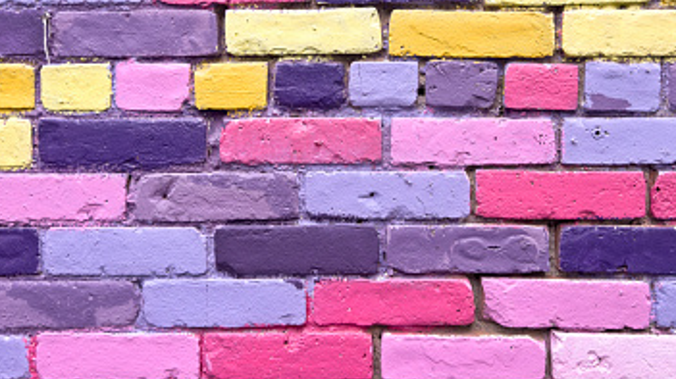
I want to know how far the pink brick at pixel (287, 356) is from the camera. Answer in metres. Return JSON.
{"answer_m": 1.143}
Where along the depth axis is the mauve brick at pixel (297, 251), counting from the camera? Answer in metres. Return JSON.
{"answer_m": 1.142}
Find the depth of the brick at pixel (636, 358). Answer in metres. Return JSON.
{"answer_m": 1.133}
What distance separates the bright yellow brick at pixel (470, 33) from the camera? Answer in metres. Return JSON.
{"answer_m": 1.136}
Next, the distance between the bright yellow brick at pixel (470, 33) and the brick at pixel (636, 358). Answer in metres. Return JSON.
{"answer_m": 0.468}
